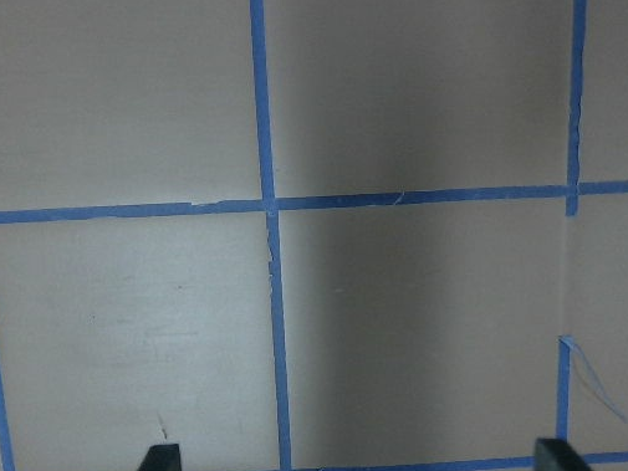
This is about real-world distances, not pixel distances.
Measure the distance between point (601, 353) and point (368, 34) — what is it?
1.076 feet

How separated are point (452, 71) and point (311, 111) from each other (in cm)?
11.3

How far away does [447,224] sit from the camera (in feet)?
1.539

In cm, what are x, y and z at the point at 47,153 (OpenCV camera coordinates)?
(-21.0, -6.5, 45.4)

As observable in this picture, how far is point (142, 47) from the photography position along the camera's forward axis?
17.40 inches

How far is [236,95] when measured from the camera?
17.68 inches

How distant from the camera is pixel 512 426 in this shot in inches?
19.66

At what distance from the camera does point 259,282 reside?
47.4 cm

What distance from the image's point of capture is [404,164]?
461mm

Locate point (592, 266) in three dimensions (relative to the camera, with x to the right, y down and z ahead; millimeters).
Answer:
(230, 26, 477)

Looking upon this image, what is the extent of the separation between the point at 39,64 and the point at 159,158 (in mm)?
114

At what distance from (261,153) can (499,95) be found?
0.191 m

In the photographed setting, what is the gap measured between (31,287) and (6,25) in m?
0.205

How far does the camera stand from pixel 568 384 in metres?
0.494

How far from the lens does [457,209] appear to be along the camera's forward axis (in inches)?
18.39

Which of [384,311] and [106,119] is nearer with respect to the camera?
[106,119]

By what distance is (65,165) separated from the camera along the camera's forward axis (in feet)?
1.495

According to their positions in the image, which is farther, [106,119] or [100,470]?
[100,470]

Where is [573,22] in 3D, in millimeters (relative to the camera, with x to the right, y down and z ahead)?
(198, -162, 445)

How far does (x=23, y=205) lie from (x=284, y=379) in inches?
10.07

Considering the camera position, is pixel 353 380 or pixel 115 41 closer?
pixel 115 41
